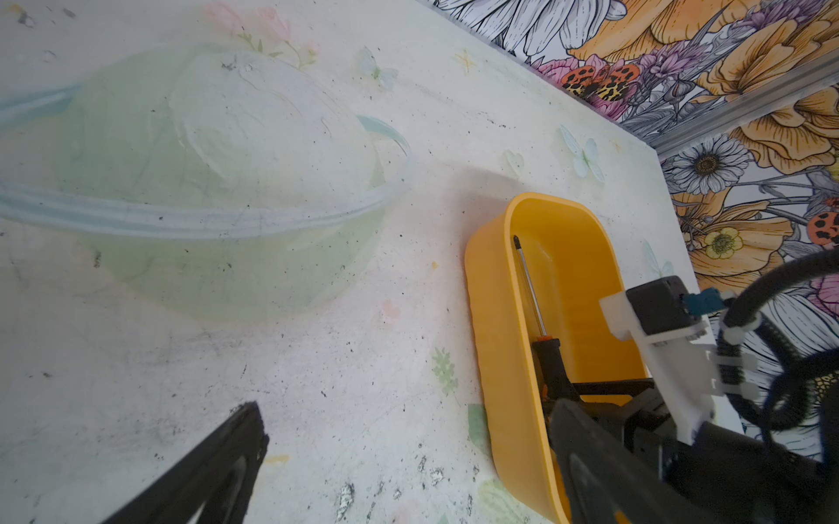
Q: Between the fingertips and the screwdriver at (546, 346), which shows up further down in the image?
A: the fingertips
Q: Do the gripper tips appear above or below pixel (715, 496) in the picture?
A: above
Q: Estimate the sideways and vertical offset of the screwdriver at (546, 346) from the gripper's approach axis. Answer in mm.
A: 128 to the right / 106 down
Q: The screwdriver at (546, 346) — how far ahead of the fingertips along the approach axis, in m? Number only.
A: 0.144
